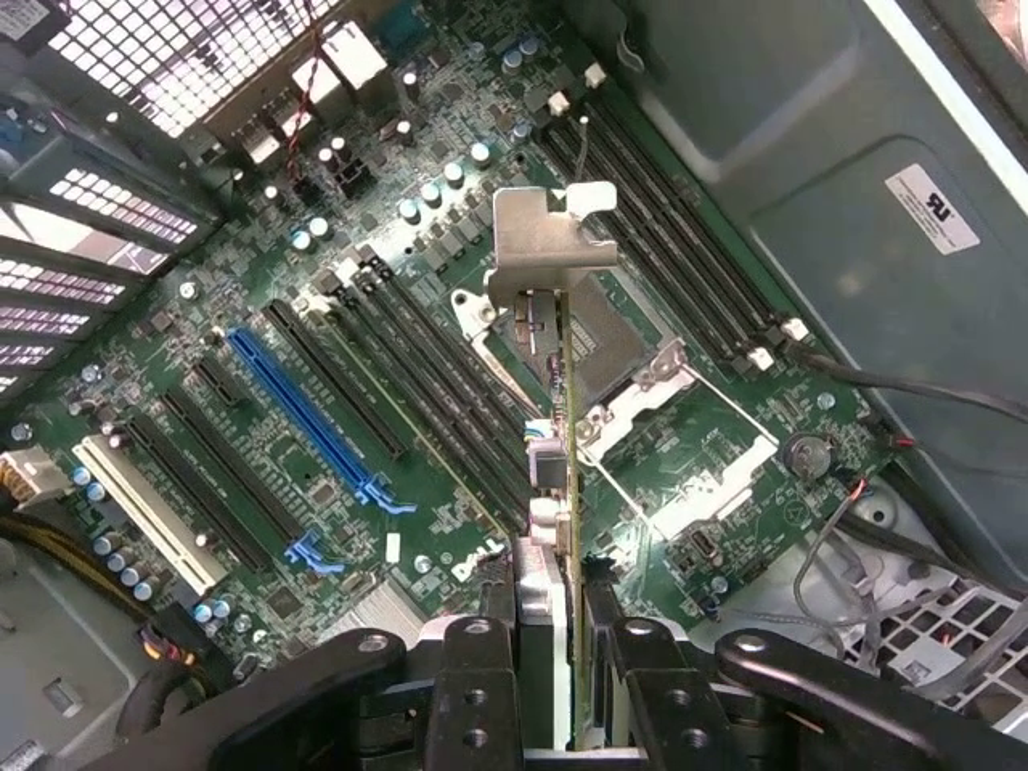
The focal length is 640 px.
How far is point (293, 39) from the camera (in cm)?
24.6
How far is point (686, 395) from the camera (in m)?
0.295
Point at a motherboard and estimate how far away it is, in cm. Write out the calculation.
Location: (291, 440)
Opposite edges: (211, 638), (696, 181)
Apparent size = sqrt((696 - 211)^2 + (638 - 181)^2) = 666 px
Physical size: about 30.8 cm
Distance from the camera = focal length * physical size / apparent size = 640 * 30.8 / 666 = 29.6 cm
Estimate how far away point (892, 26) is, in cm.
14.5
